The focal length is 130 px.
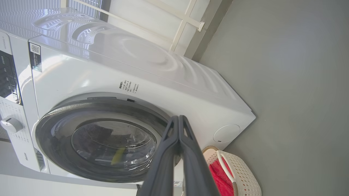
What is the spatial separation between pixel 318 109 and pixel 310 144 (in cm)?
9.5

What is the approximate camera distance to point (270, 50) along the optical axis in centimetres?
50.6

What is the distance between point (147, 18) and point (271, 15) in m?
0.79

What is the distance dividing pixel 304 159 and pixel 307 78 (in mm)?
223

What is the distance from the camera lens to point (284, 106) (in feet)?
1.33

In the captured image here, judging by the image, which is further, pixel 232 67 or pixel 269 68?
pixel 232 67

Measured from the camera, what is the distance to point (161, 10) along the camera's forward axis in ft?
3.18

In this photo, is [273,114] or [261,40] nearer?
[273,114]

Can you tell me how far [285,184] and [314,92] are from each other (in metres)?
0.26

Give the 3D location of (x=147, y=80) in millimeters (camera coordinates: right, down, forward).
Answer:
(-68, -42, 332)

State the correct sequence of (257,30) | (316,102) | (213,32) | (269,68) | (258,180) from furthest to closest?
(213,32), (257,30), (269,68), (258,180), (316,102)

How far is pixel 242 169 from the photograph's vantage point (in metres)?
0.36

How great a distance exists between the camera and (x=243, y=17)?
0.71 metres

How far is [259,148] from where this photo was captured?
442mm

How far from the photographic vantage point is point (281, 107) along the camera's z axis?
1.356ft

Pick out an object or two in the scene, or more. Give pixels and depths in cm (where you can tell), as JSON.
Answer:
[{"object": "door", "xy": [54, 152]}, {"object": "basket", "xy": [240, 169], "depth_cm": 35.3}]

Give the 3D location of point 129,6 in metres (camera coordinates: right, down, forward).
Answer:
(-0.321, -0.642, 0.918)

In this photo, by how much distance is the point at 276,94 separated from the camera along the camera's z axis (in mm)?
442
